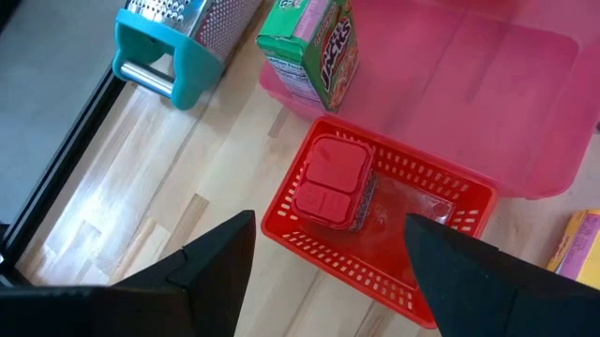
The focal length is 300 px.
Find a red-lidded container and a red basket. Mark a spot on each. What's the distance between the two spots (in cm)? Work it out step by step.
Red-lidded container: at (327, 178), depth ≈ 22.1 cm
Red basket: at (441, 202), depth ≈ 27.3 cm
Gap in the image plane ≈ 10.9 cm
Depth gap = 27.3 - 22.1 = 5.2 cm
Straight-line distance = √(gap in the image plane² + depth gap²) = √(10.9² + 5.2²) = 12.1 cm
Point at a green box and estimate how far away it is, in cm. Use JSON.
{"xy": [314, 51], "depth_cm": 22.5}
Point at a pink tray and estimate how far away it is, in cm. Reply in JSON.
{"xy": [487, 94], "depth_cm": 28.7}
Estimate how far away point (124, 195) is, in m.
0.370
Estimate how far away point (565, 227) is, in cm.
24.7
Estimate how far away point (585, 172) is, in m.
0.252
